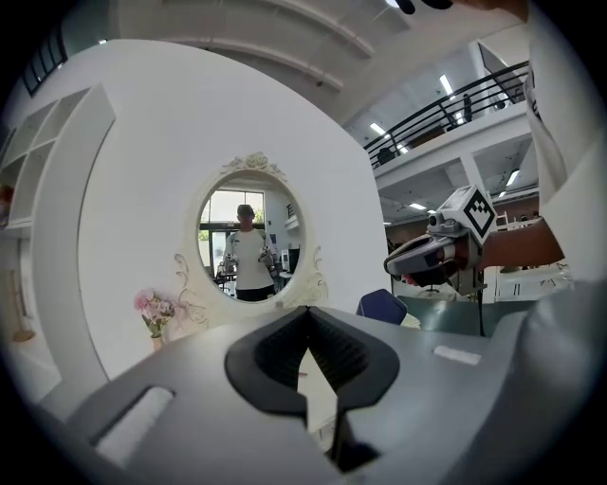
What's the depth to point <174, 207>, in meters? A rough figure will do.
Maybe 0.41 meters.
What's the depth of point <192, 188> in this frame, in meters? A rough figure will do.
Roughly 0.44 meters.
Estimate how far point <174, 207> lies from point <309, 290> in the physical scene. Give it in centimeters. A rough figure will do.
Around 66 centimeters.
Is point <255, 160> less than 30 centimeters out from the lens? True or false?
false
